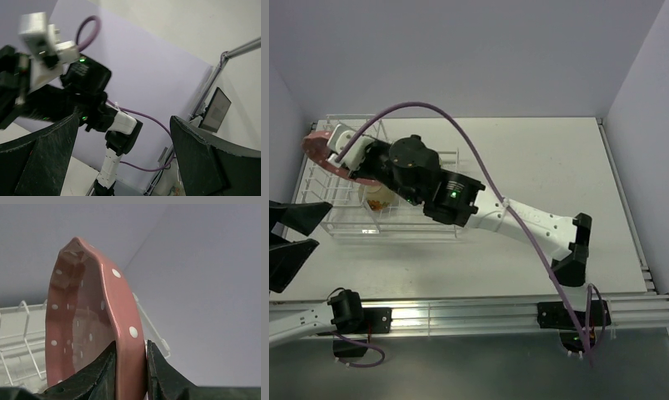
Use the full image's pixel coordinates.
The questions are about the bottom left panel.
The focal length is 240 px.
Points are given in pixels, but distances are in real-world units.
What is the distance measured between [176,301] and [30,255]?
0.401 metres

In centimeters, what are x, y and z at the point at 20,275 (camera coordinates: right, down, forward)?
(-26.8, -6.5, 59.0)

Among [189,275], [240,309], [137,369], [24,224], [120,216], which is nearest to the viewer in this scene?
[137,369]

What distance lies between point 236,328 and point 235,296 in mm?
81

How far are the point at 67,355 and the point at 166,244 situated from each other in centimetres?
51.7

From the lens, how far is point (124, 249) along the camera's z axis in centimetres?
73.0

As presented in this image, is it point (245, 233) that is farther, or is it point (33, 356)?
point (33, 356)

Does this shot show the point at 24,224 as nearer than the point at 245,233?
Yes

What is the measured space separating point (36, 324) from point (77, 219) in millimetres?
290

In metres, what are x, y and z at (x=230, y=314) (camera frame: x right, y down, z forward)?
(0.251, 0.032, 0.579)

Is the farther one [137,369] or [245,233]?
[245,233]

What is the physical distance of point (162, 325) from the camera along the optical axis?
73.8 centimetres

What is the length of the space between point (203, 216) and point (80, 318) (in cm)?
48.6

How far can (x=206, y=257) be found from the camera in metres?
0.605

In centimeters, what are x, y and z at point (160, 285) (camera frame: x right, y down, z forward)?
(9.1, -5.1, 72.4)

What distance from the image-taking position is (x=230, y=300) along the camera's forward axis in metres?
0.574

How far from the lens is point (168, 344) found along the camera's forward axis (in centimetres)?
73.2

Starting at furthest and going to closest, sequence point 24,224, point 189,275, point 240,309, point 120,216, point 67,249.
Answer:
point 189,275
point 120,216
point 240,309
point 24,224
point 67,249

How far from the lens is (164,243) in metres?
0.693

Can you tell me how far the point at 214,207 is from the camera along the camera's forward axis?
22.51 inches

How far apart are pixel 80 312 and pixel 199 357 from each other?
1.681 ft

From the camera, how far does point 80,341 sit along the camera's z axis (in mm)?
234

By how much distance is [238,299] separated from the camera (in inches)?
21.96
